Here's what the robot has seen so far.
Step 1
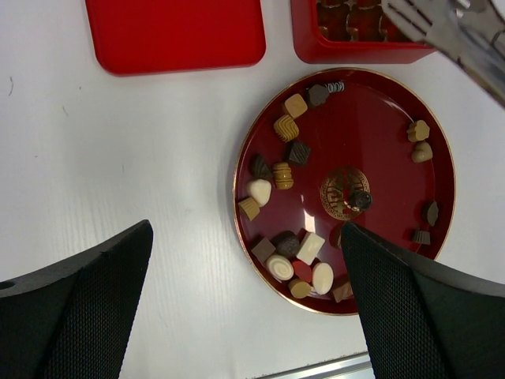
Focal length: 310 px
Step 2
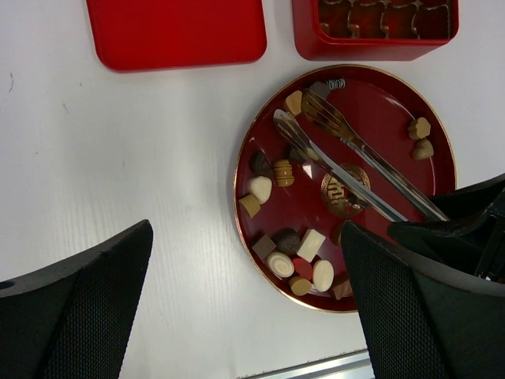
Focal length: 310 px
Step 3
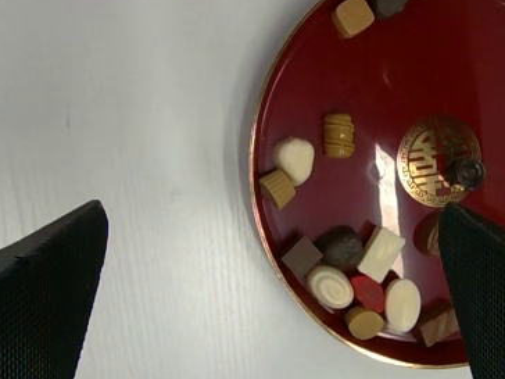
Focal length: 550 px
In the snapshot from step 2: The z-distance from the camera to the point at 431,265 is 3.6 inches.
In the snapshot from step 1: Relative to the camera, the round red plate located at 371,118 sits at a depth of 15.7 inches.
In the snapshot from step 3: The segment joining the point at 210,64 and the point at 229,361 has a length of 8.3 inches.
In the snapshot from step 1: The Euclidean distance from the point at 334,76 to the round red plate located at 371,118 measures 3.0 inches.
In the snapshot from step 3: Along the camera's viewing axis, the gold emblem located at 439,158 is 16.0 inches out.
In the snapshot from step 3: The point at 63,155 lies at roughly 14.4 inches from the camera.
